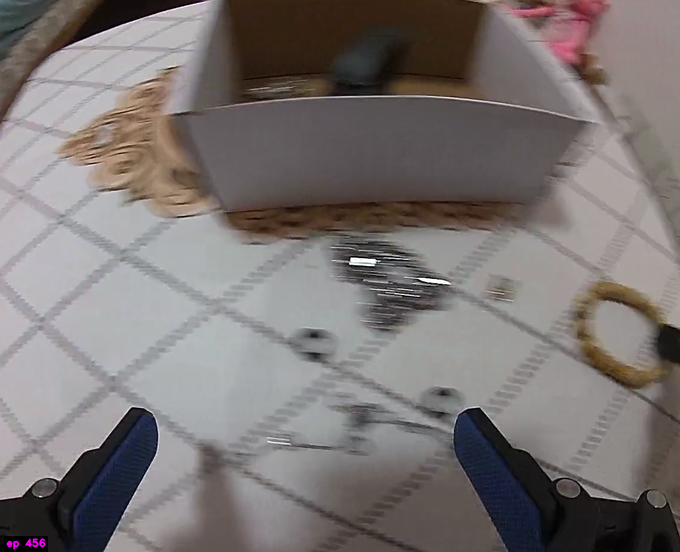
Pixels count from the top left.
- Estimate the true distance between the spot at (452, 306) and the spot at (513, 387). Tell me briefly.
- It comes to 1.9 in.
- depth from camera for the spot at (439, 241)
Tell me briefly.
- It's 7.0 in away.
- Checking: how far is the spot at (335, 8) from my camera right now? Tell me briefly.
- The depth is 7.1 in.
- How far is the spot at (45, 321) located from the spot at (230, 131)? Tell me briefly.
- 5.6 in or so.
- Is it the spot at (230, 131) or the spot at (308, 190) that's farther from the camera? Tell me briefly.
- The spot at (308, 190) is further.
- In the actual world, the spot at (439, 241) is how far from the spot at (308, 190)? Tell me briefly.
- 2.7 in or so.
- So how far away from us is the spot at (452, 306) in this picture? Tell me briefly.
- Estimated at 6.5 in.
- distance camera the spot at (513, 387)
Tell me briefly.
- It's 5.9 in away.
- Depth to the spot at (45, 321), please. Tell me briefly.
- It's 5.9 in away.
